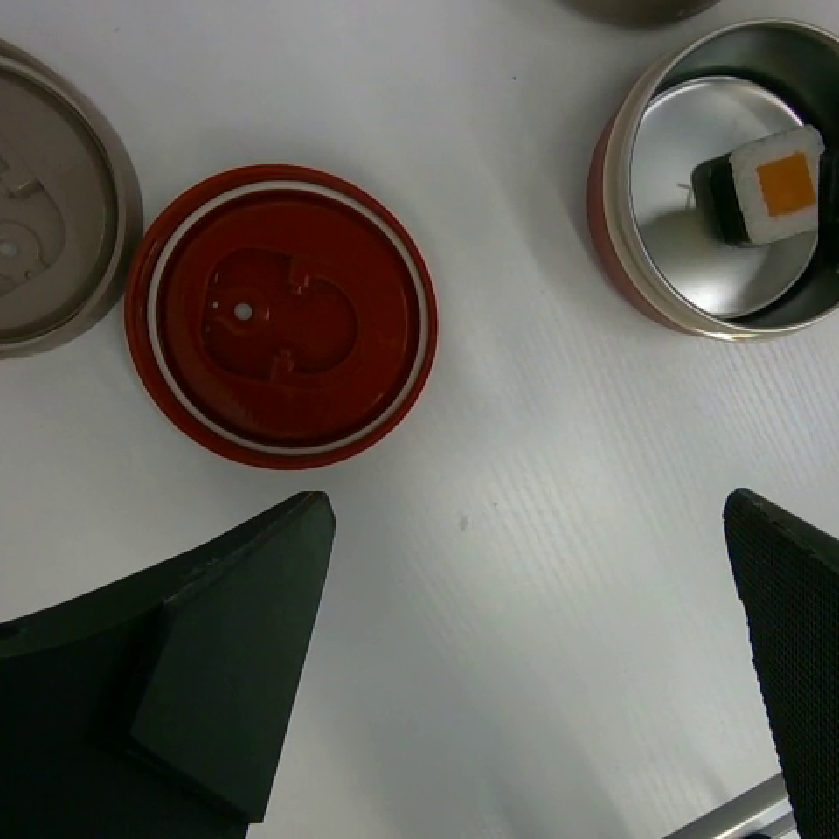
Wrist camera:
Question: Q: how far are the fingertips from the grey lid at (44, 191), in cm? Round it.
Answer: The fingertips are 23 centimeters from the grey lid at (44, 191).

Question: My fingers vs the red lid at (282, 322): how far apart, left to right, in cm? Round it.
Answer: It comes to 10 centimeters left.

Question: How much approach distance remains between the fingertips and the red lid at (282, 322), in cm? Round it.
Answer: That'd be 13 centimeters.

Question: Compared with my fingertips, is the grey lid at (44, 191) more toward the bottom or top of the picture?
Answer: The grey lid at (44, 191) is closer to the top edge than the fingertips.

